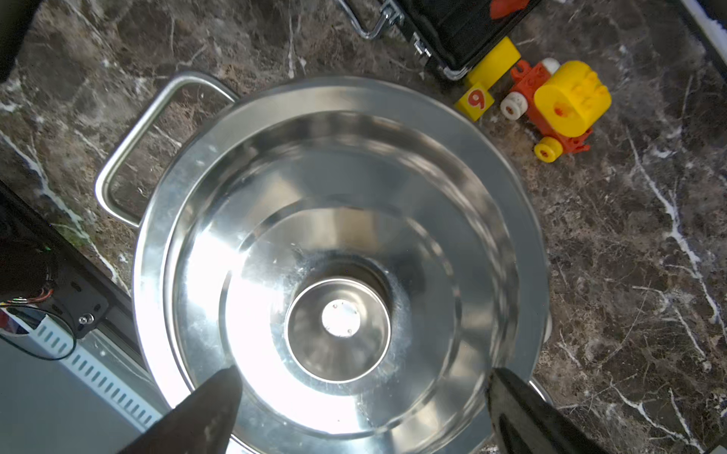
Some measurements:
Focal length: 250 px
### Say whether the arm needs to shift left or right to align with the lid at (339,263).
left

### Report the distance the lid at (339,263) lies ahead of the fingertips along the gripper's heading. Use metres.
0.058 m

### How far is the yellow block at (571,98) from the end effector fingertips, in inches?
11.9 in

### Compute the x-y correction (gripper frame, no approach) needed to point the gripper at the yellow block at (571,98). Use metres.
0.201 m to the right, 0.087 m up

